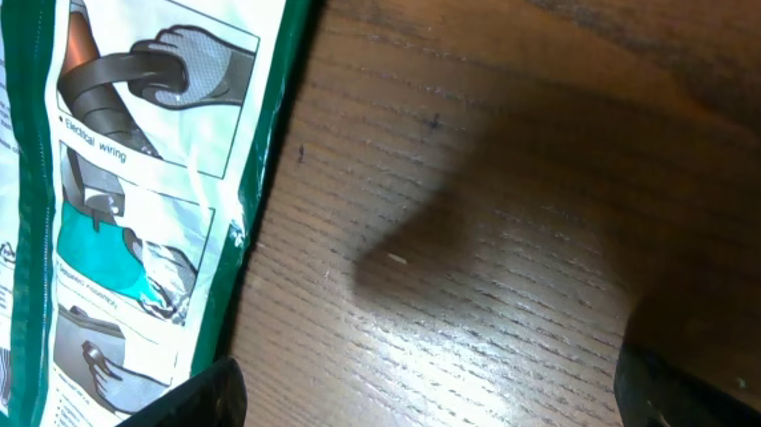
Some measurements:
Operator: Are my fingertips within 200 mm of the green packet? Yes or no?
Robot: Yes.
